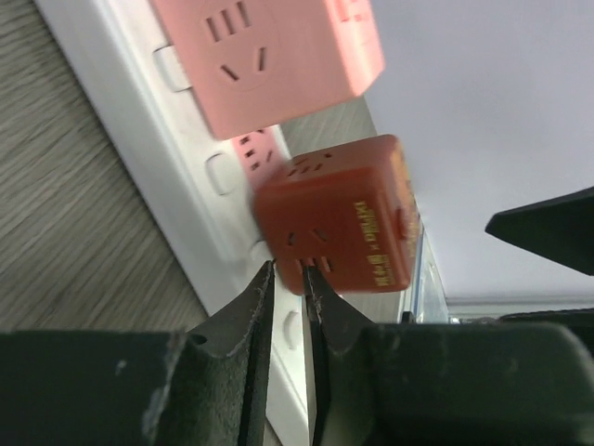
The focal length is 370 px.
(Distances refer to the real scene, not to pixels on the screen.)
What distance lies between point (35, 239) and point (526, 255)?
68.8 centimetres

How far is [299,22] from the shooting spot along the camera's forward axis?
11.3 cm

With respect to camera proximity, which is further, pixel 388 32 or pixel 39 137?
pixel 388 32

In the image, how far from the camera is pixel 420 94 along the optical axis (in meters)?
0.47

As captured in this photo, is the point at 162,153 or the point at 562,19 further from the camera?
the point at 562,19

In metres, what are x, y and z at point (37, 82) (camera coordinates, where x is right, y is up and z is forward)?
(-0.084, 0.046, 0.116)

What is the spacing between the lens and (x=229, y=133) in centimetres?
14.2

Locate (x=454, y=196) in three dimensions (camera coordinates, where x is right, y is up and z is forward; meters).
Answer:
(0.248, 0.045, 0.577)

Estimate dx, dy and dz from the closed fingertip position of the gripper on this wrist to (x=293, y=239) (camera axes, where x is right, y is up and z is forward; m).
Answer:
(0.002, 0.012, 0.008)

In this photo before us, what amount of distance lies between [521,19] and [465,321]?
1.732 ft

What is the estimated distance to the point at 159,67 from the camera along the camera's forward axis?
12.3 cm

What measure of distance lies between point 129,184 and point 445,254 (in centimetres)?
63.1

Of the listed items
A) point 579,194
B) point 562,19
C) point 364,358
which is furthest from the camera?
point 562,19

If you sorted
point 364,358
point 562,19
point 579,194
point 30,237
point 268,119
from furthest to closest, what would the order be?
point 562,19, point 579,194, point 268,119, point 30,237, point 364,358

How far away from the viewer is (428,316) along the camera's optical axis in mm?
557

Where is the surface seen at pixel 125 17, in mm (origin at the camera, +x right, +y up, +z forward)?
(-55, 66, 114)

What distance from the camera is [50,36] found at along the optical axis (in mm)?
122

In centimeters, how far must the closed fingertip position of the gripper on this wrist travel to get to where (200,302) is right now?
4.7

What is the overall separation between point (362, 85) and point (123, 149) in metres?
0.09

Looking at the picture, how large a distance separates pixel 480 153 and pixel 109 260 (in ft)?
1.69

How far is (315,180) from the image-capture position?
5.83 inches

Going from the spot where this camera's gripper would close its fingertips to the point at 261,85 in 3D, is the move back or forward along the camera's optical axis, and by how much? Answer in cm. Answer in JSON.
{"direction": "back", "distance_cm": 2.2}

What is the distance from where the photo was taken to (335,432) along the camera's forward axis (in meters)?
0.06

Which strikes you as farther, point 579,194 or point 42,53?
point 579,194

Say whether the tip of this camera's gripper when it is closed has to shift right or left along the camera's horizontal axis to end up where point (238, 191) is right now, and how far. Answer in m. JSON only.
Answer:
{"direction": "left", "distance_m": 0.022}

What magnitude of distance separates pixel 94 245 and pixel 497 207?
1.917ft

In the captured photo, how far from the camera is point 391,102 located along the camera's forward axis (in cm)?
49.3
